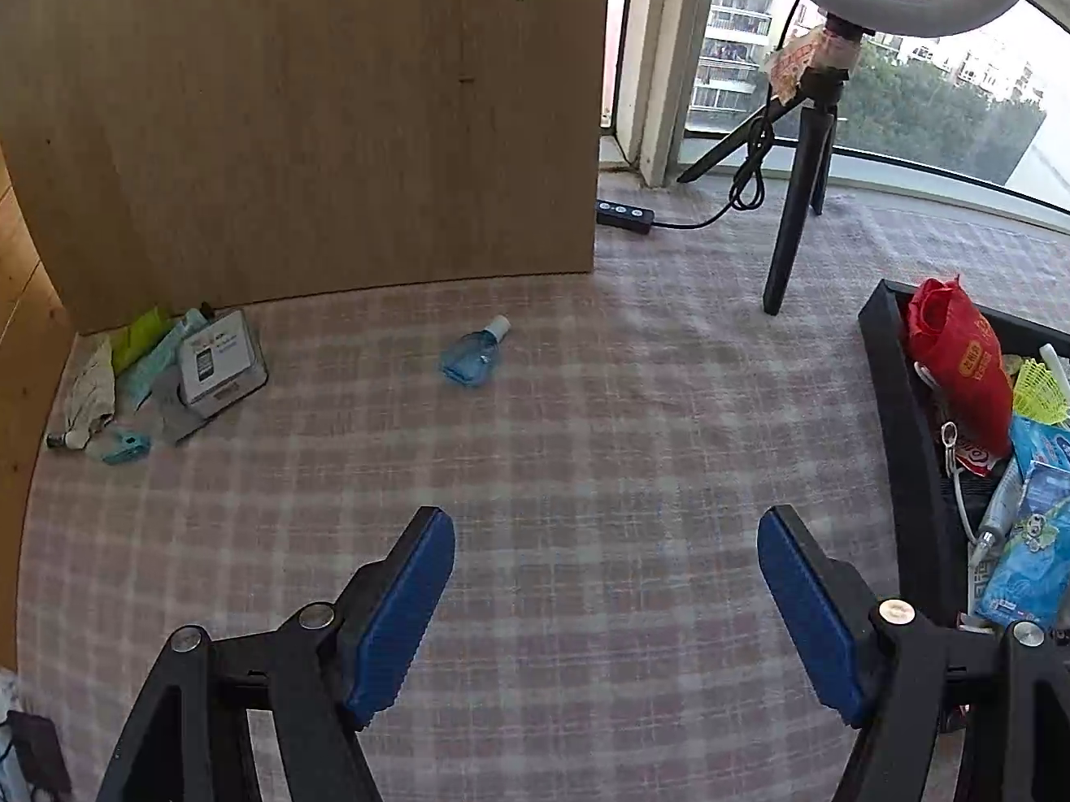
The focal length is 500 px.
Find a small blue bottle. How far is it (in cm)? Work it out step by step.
Pixel: (471, 354)
Opposite edges: (446, 379), (506, 334)
Size in the image = sqrt((506 - 446)**2 + (379 - 334)**2) = 75 px
Physical size ~ 5.0 cm
Depth = focal length * physical size / size in the image = 500 * 5.0 / 75 = 33.3 cm
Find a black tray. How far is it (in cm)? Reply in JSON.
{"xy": [898, 395], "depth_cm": 28.7}
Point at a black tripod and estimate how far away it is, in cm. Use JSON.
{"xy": [801, 193], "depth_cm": 30.4}
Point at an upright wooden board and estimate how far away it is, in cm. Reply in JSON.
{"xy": [306, 71], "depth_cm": 21.7}
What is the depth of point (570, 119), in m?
0.27
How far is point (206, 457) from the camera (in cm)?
26.2
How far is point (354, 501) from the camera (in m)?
0.27
